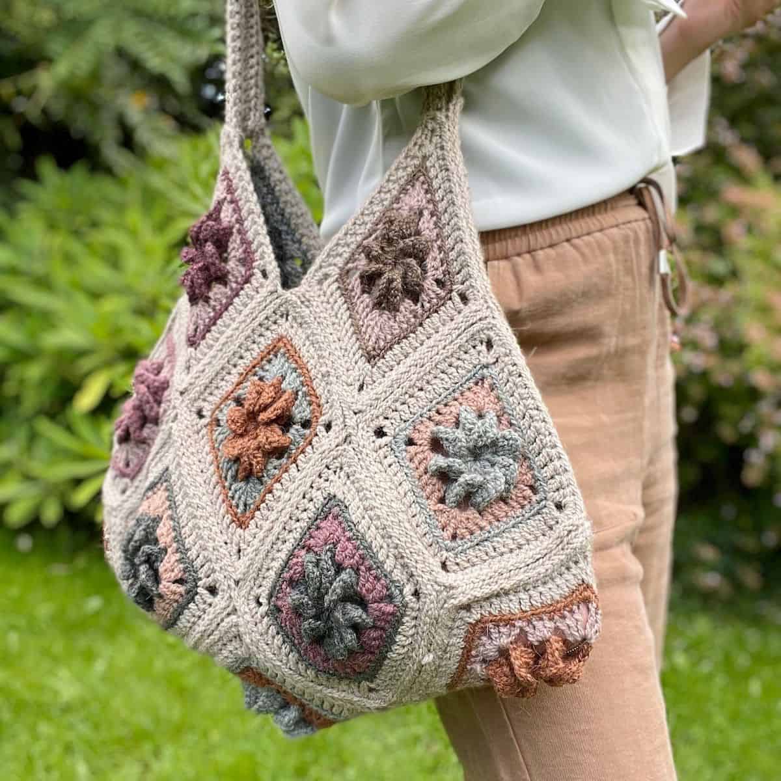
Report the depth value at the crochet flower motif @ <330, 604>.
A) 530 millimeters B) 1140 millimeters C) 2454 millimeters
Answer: B
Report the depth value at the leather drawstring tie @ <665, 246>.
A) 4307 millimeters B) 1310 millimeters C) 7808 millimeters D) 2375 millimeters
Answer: B
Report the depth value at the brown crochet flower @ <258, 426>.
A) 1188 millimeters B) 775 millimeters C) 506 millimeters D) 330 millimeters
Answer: A
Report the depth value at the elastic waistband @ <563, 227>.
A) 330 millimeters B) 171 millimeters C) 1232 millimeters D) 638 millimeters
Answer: C
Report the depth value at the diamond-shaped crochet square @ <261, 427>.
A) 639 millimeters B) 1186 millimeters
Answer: B
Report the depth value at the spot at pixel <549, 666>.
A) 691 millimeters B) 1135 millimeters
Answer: B
